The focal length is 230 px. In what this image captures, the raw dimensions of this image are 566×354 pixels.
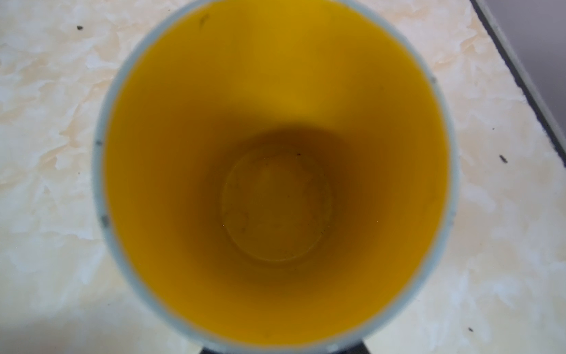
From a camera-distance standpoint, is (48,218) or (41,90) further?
(41,90)

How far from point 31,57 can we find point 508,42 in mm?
466

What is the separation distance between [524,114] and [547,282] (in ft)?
0.390

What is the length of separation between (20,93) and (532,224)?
1.305 feet

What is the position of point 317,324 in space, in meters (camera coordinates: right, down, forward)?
(0.008, 0.030, 0.051)

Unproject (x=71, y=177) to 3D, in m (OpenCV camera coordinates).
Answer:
(-0.152, 0.000, 0.164)

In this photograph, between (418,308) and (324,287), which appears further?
(418,308)

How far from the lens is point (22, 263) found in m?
0.150

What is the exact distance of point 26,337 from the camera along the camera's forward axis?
0.141 meters

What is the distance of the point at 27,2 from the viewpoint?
196mm

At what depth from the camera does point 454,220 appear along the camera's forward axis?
0.544ft

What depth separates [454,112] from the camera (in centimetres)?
18.5

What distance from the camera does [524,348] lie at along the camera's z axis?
150 mm

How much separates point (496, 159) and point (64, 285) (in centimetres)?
31.6

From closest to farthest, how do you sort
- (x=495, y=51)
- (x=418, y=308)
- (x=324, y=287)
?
(x=324, y=287) < (x=418, y=308) < (x=495, y=51)

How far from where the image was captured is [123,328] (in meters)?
0.144

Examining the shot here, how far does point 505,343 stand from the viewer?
15.0 centimetres

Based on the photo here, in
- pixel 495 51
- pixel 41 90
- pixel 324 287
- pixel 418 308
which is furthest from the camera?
pixel 495 51

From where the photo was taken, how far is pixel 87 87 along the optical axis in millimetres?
180

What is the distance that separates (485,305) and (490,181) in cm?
8.1

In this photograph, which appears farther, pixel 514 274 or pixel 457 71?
pixel 457 71

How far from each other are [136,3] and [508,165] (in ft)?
1.098

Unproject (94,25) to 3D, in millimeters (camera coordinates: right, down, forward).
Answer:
(-163, -123, 193)
